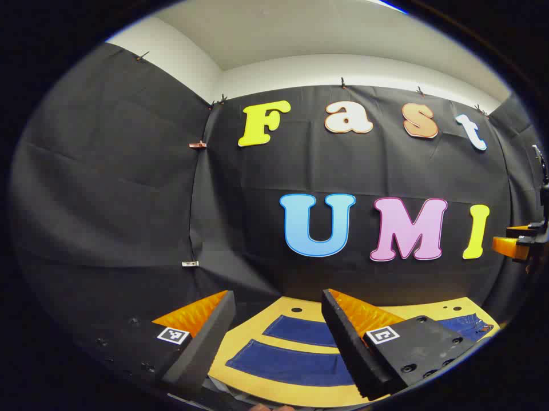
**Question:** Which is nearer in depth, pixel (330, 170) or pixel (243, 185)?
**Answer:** Pixel (330, 170)

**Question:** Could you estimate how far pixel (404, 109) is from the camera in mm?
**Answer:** Approx. 634 mm

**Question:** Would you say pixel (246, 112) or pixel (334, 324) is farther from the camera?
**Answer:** Pixel (246, 112)

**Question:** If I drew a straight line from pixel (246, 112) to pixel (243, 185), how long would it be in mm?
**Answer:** Approx. 492 mm

